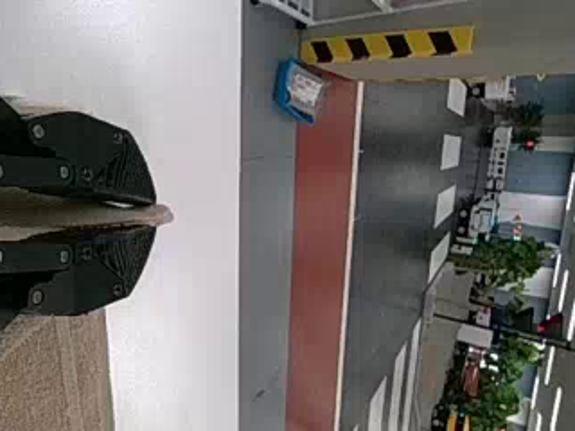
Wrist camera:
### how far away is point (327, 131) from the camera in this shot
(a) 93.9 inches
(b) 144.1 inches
a

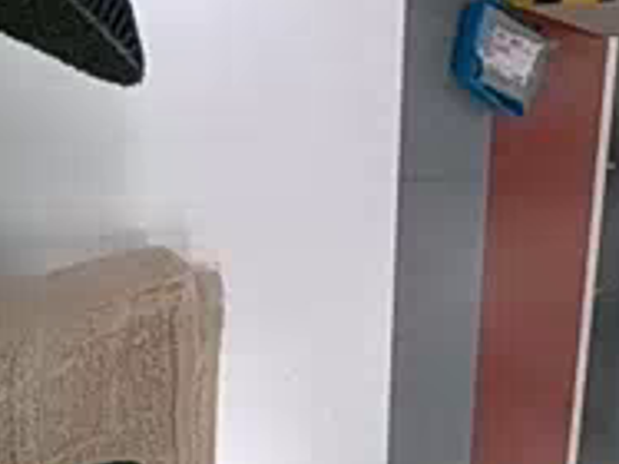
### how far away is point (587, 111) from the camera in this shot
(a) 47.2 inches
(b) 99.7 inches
b

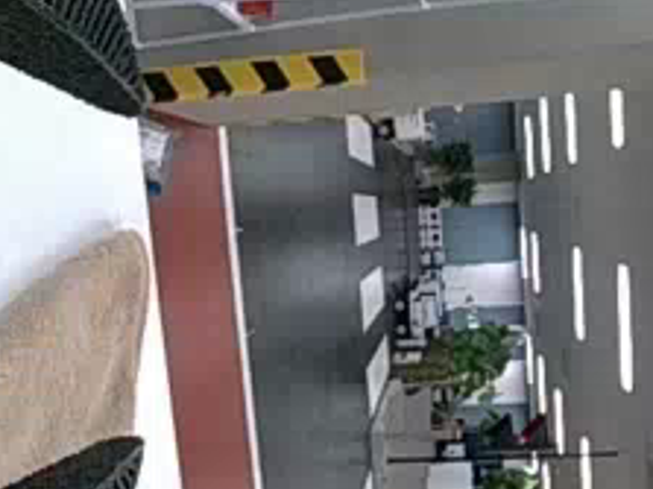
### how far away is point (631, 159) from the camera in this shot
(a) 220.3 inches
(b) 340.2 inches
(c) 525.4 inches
a

